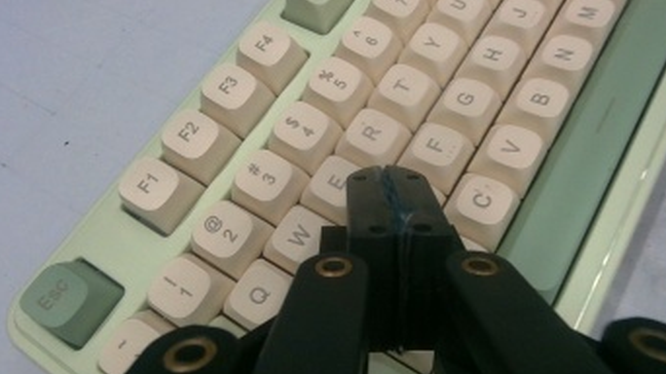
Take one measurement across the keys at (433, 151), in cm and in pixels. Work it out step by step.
Real size ~ 1.7 cm
Edge pixels: (413, 139), (463, 169)
Size in pixels = sqrt((463 - 413)**2 + (169 - 139)**2) = 58 px
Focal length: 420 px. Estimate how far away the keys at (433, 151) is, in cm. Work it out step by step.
Distance = focal length * real size / size in pixels = 420 * 1.7 / 58 = 12.3 cm
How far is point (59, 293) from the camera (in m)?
0.110
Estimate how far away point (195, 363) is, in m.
0.059
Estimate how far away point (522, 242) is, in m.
0.109
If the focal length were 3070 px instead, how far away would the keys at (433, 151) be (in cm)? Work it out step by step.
Distance = focal length * real size / size in pixels = 3070 * 1.7 / 58 = 90.0 cm
